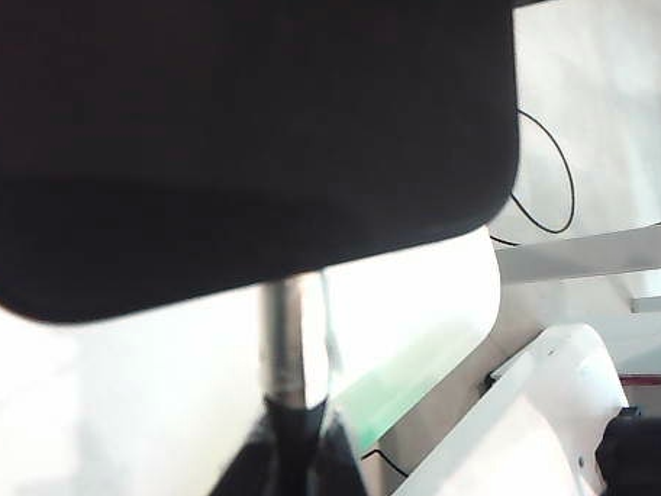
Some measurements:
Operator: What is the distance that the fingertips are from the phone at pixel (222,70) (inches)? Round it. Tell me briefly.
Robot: Around 2 inches to the phone at pixel (222,70).
